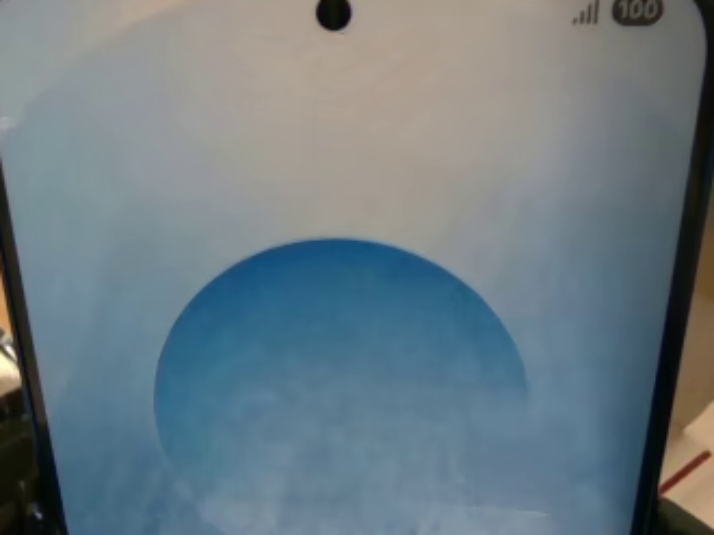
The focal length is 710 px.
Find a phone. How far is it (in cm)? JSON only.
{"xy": [351, 161], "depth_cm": 7.4}
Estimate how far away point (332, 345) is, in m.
0.081
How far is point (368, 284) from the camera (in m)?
0.079
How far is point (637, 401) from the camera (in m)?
0.082
